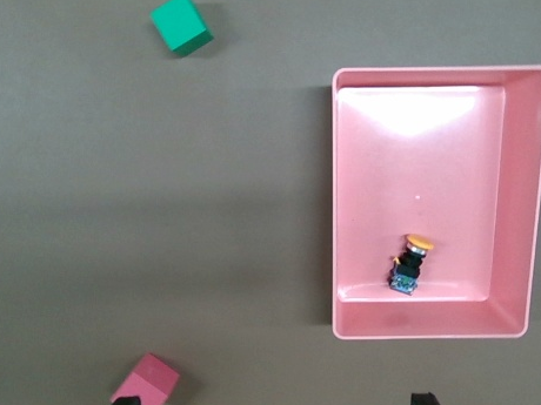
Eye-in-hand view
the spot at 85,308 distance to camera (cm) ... 69.0
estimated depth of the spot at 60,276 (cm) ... 68.6
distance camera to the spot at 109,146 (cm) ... 64.6
